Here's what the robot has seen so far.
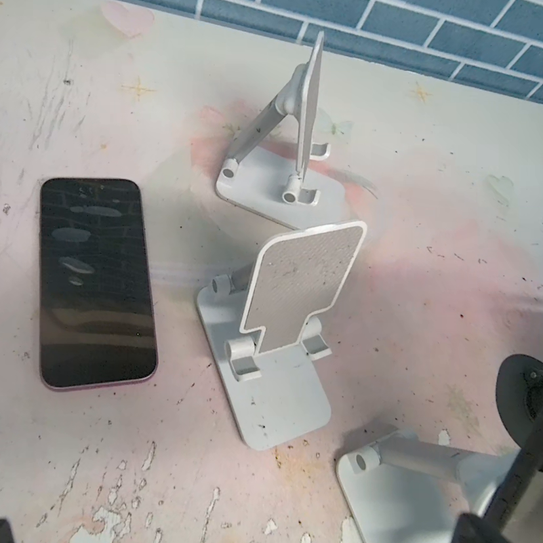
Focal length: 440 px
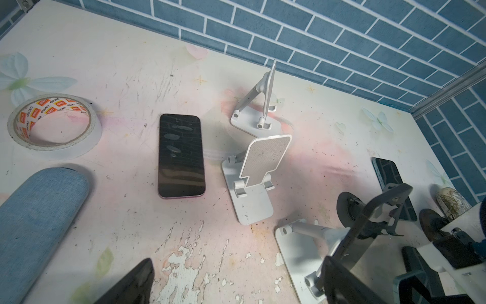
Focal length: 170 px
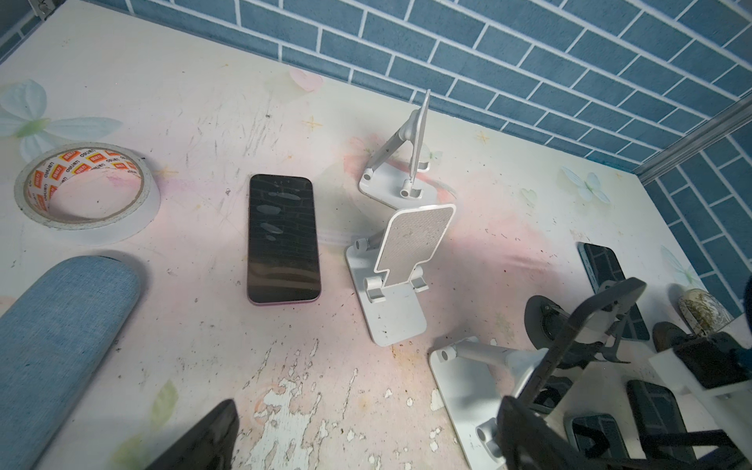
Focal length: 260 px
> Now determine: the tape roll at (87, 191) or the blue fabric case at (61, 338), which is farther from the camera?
The tape roll
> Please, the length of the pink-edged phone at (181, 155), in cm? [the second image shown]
14.8 centimeters
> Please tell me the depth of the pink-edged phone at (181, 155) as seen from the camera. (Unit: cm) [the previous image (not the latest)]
28.8 centimeters
